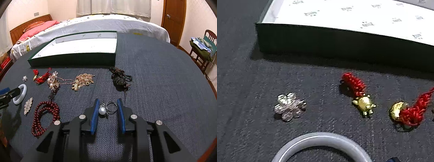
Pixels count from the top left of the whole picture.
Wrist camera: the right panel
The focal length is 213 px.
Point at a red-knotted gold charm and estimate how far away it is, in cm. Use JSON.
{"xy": [359, 93], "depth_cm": 17.0}
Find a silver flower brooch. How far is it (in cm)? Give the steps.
Location: (289, 107)
Opposite edges: (277, 96), (299, 115)
Span in the image = √((299 − 277)² + (115 − 96)²) = 29 px
Real span ≈ 2.2 cm
Depth = focal length × real span ÷ span in the image = 213 × 2.2 ÷ 29 = 16.2 cm
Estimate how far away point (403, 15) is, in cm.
28.5
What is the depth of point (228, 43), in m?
0.23
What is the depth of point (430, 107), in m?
0.17
